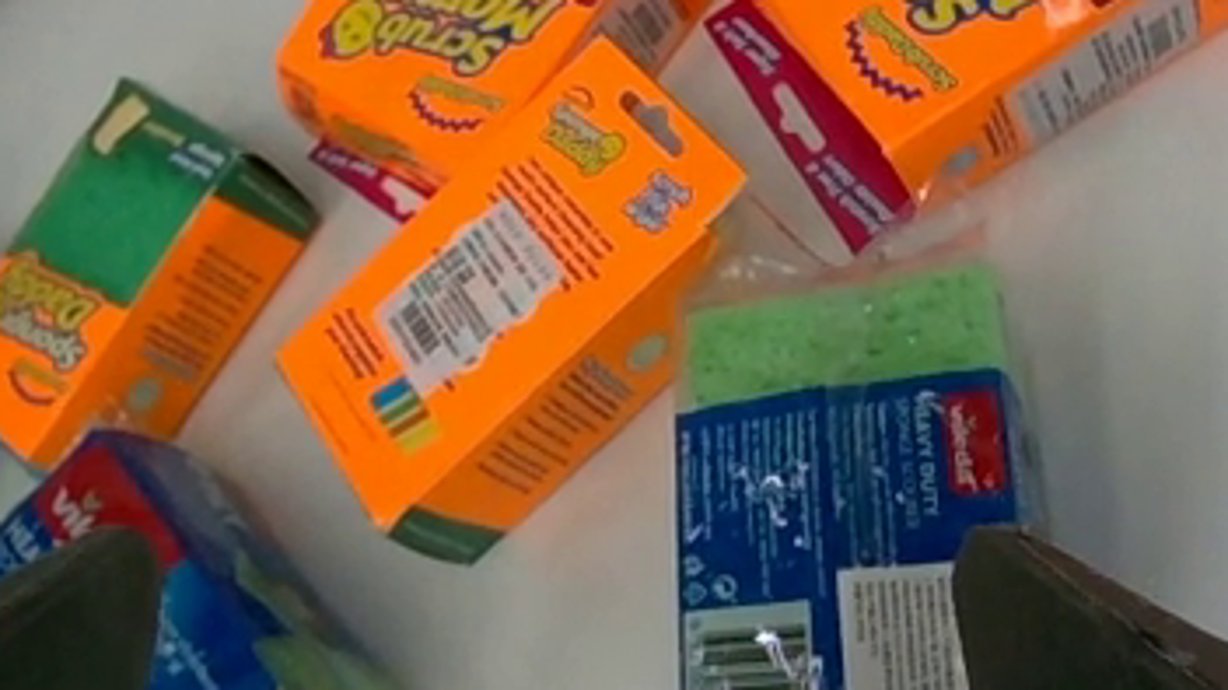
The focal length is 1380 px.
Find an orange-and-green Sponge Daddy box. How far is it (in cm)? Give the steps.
Location: (495, 341)
Opposite edges: (354, 483), (705, 132)
Size in pixels = sqrt((705 - 354)^2 + (483 - 132)^2) = 496 px
Actual size ≈ 13.0 cm
Depth = focal length * actual size / size in pixels = 1380 * 13.0 / 496 = 36.2 cm
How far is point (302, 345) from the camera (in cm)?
38.8
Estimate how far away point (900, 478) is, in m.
0.282
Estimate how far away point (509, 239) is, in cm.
36.8
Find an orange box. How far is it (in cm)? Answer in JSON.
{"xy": [914, 50], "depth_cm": 34.4}
